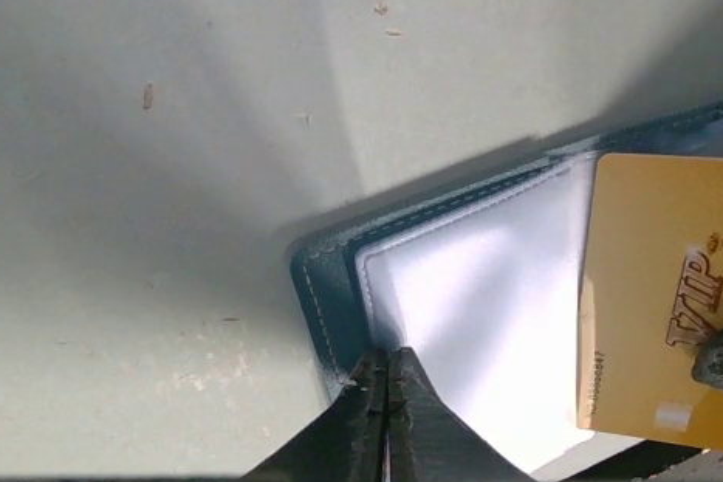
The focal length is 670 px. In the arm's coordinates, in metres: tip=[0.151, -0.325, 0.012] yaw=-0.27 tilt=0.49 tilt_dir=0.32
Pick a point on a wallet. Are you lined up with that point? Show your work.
Wallet: at (440, 275)
Going straight down, the gripper lands at: (376, 349)
Offset right in the image ≈ 0.014 m
Offset up in the image ≈ 0.018 m
Image right, in the arm's axes = (cos(yaw), sin(yaw)) = (cos(-0.27), sin(-0.27)) = (0.964, -0.267)
Image up, in the arm's axes = (-sin(yaw), cos(yaw)) = (0.267, 0.964)
Move = offset right * image right + offset up * image up = 0.014 * (0.964, -0.267) + 0.018 * (0.267, 0.964) = (0.018, 0.014) m
Target = tip + move = (0.151, -0.325) + (0.018, 0.014) = (0.169, -0.311) m
Length of the move = sqrt(0.018^2 + 0.014^2) = 0.023 m
Lined up (within 0.02 m)? 0.023 >= 0.02, so no
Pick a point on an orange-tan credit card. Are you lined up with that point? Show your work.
Orange-tan credit card: at (719, 247)
Going straight down, the gripper lands at: (376, 349)
Offset right in the image ≈ 0.077 m
Offset up in the image ≈ 0.019 m
Image right, in the arm's axes = (cos(yaw), sin(yaw)) = (cos(-0.27), sin(-0.27)) = (0.964, -0.267)
Image up, in the arm's axes = (-sin(yaw), cos(yaw)) = (0.267, 0.964)
Move = offset right * image right + offset up * image up = 0.077 * (0.964, -0.267) + 0.019 * (0.267, 0.964) = (0.079, -0.002) m
Target = tip + move = (0.151, -0.325) + (0.079, -0.002) = (0.230, -0.327) m
Length of the move = sqrt(0.079^2 + (-0.002)^2) = 0.079 m
Lined up (within 0.02 m)? 0.079 >= 0.02, so no
